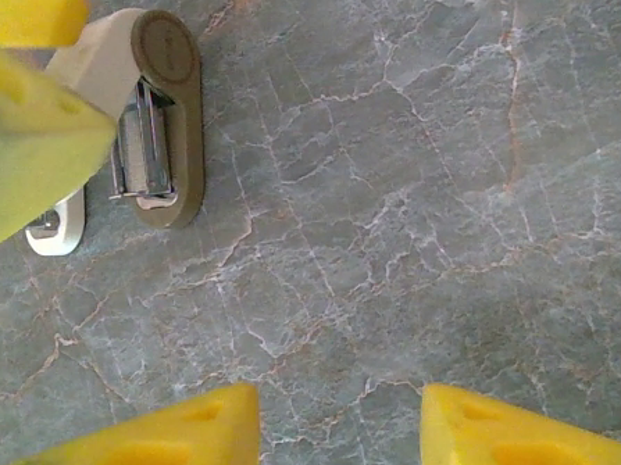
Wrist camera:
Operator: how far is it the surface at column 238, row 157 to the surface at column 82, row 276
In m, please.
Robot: 0.09m
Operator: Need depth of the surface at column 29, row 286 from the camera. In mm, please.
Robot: 229mm
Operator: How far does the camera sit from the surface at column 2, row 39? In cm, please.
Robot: 14cm
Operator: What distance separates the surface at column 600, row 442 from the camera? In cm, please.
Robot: 7cm
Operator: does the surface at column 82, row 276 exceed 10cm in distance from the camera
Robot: yes
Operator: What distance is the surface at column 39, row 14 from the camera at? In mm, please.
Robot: 143mm
